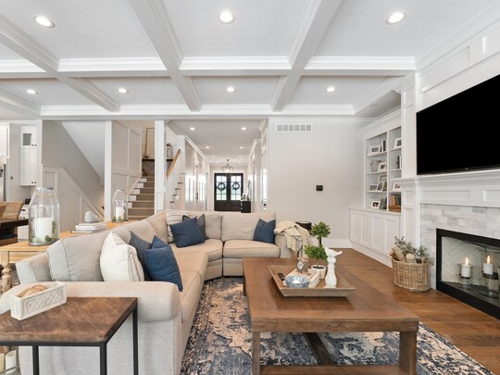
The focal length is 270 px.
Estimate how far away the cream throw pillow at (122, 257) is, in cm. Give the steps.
Opposite edges: (112, 232), (112, 282)
True span ~ 31.0 cm
Span in the image = 282 - 232 = 50 px
Depth = focal length * true span / span in the image = 270 * 31.0 / 50 = 167.4 cm
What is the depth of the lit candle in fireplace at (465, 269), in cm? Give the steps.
Opposite edges: (466, 257), (466, 279)
True span ~ 24.9 cm
Span in the image = 279 - 257 = 22 px
Depth = focal length * true span / span in the image = 270 * 24.9 / 22 = 305.6 cm
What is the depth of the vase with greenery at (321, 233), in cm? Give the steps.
Opposite edges: (311, 227), (322, 244)
True span ~ 19.0 cm
Span in the image = sqrt((322 - 311)**2 + (244 - 227)**2) = 20 px
Depth = focal length * true span / span in the image = 270 * 19.0 / 20 = 256.5 cm
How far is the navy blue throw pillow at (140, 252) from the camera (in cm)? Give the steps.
Opposite edges: (130, 231), (150, 277)
True span ~ 37.5 cm
Span in the image = sqrt((150 - 130)**2 + (277 - 231)**2) = 50 px
Depth = focal length * true span / span in the image = 270 * 37.5 / 50 = 202.5 cm
